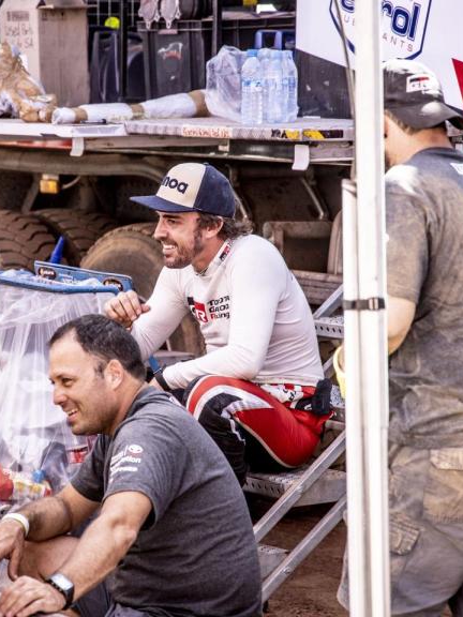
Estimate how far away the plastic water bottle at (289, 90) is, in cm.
722.3
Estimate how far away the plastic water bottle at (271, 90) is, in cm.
712.5
